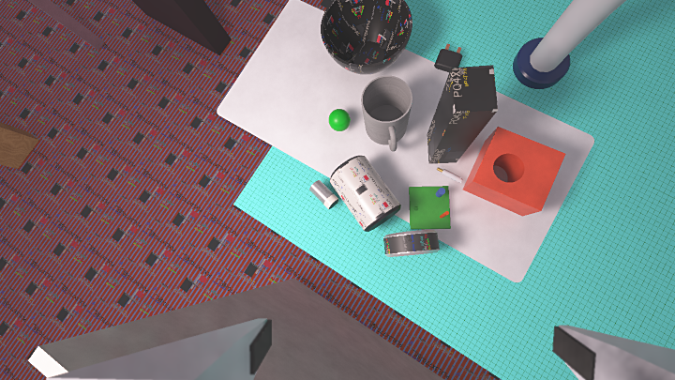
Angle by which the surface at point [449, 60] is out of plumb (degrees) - 90°
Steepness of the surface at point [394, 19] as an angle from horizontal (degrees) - 63°
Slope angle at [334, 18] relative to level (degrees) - 71°
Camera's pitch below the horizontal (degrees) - 75°
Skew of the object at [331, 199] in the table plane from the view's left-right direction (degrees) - 46°
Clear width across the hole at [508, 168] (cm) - 5 centimetres
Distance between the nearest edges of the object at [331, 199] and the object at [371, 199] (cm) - 1 centimetre
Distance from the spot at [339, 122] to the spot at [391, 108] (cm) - 10 centimetres
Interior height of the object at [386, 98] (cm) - 9 centimetres
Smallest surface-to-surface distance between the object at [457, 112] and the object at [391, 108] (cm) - 4 centimetres
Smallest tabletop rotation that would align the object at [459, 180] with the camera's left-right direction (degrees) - 31°
